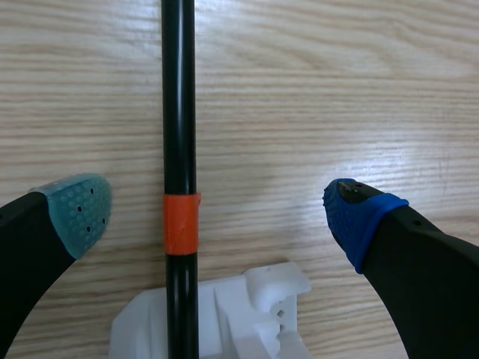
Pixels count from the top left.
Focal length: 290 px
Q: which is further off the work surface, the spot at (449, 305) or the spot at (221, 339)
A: the spot at (449, 305)
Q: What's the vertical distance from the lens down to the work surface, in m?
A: 0.133 m
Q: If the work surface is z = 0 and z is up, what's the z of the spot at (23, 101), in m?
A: 0.000 m
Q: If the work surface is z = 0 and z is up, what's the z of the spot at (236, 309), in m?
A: 0.021 m
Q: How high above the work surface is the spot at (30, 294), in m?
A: 0.044 m
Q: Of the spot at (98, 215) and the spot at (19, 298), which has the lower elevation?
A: the spot at (98, 215)
